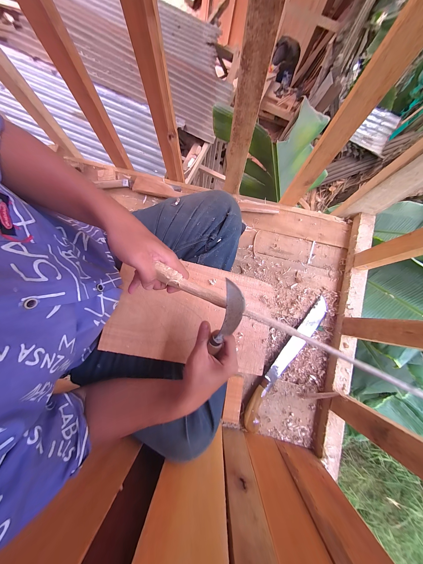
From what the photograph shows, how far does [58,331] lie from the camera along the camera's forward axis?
0.759ft

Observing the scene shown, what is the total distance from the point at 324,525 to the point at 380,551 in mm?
79

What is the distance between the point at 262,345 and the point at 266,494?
0.933 ft

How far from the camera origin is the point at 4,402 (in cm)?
16.8

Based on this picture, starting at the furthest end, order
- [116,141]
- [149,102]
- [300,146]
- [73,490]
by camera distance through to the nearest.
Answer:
1. [300,146]
2. [116,141]
3. [149,102]
4. [73,490]

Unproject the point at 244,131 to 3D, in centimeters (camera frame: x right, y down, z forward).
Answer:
(7.6, -34.9, 41.3)

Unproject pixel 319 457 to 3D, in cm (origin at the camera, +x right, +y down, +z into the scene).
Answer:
(27.7, 44.8, 45.5)

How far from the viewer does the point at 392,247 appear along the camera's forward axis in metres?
0.42

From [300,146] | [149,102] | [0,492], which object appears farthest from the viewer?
[300,146]

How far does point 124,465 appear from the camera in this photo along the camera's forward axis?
0.30 meters

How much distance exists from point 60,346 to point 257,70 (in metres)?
0.54

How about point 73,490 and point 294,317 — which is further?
point 294,317

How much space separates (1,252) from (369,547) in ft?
2.08

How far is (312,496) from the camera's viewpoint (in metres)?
0.34

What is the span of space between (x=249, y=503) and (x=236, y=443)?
0.14 meters

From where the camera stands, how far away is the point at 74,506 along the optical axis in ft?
0.77

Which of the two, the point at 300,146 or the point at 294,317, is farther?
the point at 300,146

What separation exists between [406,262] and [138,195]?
1333mm

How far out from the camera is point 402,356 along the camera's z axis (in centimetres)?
81.2

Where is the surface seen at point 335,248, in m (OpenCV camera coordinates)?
(0.404, -0.109, 0.583)

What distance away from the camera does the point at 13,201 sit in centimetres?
18.7

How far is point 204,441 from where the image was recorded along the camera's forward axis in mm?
320

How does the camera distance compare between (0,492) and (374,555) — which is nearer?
(0,492)
